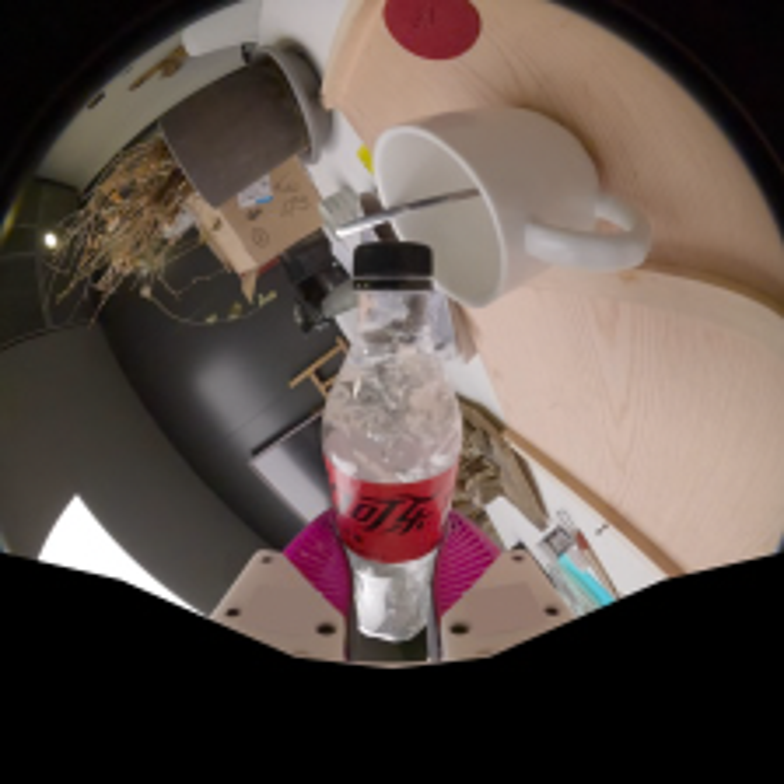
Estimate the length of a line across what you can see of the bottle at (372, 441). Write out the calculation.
Physical size ≈ 4.5 cm
Endpoints: (323, 441), (460, 441)
Apparent size = 460 − 323 = 137 px
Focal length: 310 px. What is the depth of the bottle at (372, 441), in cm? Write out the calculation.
Depth = focal length × physical size ÷ apparent size = 310 × 4.5 ÷ 137 = 10.2 cm
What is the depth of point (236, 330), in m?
2.198
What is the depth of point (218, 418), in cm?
233.4
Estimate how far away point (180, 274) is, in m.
1.943
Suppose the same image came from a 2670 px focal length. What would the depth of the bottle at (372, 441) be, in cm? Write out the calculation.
Depth = focal length × physical size ÷ apparent size = 2670 × 4.5 ÷ 137 = 87.7 cm
